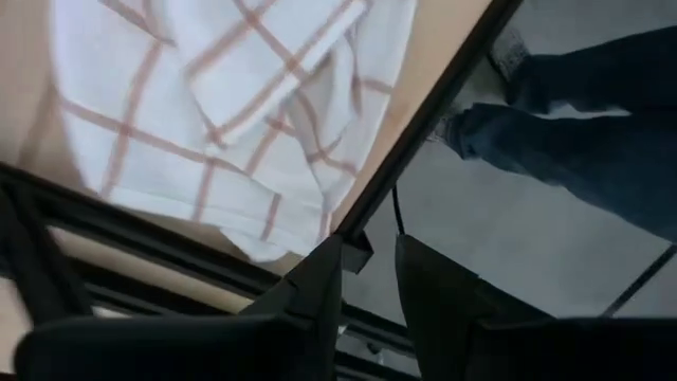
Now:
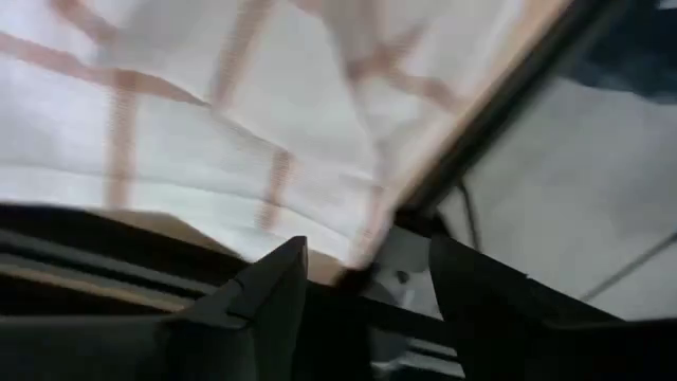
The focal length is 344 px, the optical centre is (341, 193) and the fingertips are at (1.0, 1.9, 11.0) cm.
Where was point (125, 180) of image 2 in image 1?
[202, 207]
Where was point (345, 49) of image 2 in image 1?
[306, 149]
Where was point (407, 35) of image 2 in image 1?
[332, 144]
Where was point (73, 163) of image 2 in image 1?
[183, 198]
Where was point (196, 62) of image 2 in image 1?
[242, 154]
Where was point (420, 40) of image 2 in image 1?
[338, 146]
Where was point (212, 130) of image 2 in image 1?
[245, 184]
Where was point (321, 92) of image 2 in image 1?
[296, 167]
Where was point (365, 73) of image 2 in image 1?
[315, 160]
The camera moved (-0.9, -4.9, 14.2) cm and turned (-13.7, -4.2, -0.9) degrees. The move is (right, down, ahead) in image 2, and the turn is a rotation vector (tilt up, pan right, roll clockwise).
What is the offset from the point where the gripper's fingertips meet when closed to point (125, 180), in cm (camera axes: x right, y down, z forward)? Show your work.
In image 1: (202, 207)
Lens distortion: small
Corrected for the turn = (202, 207) rotated by (13.7, 4.2, 0.9) degrees = (229, 123)
Shift in x = 229 − 125 = 104 px
Pixels from centre = 229 − 341 = -112 px
Depth = (focal length × move right − pixels from centre × move ahead) / shift = (344 × (-0.9) − (-112) × 14.2) / 104 = (-309.6 − (-1590.4)) / 104 = 1280.8 / 104 = 12.3 cm
Right of the camera = (x − centre x) × depth / focal length = (125 − 341) × 12.3 / 344 = -7.7 cm
Down from the camera = (y − centre y) × depth / focal length = (180 − 193) × 12.3 / 344 = -0.5 cm
Offset = (right, down, depth) − fingertips = (-7.7, -0.5, 12.3) − (1.0, 1.9, 11.0) = (-8.7, -2.4, 1.3) cm
Would the fingertips close on that exact spot? no
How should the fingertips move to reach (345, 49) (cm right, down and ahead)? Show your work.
In image 1: (306, 149)
Lens distortion: small
Corrected for the turn = (306, 149) rotated by (13.7, 4.2, 0.9) degrees = (331, 61)
Shift in x = 331 − 345 = -14 px
Pixels from centre = 331 − 341 = -10 px
Depth = (focal length × move right − pixels from centre × move ahead) / shift = (344 × (-0.9) − (-10) × 14.2) / (-14) = (-309.6 − (-142)) / (-14) = -167.6 / (-14) = 12.0 cm
Right of the camera = (x − centre x) × depth / focal length = (345 − 341) × 12.0 / 344 = 0.1 cm
Down from the camera = (y − centre y) × depth / focal length = (49 − 193) × 12.0 / 344 = -5.0 cm
Offset = (right, down, depth) − fingertips = (0.1, -5.0, 12.0) − (1.0, 1.9, 11.0) = (-0.9, -6.9, 1.0) cm
Would the fingertips close on that exact spot? no
